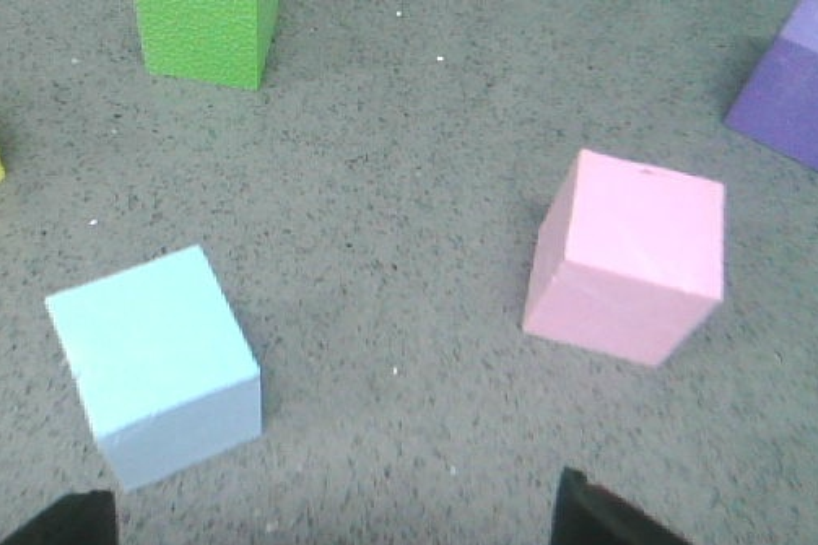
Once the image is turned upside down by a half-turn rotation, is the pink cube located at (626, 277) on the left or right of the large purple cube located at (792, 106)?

right

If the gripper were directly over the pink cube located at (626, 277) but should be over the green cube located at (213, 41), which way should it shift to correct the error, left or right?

left

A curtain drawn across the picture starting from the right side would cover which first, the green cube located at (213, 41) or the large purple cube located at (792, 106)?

the large purple cube

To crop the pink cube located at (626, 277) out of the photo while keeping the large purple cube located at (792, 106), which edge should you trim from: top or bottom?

bottom

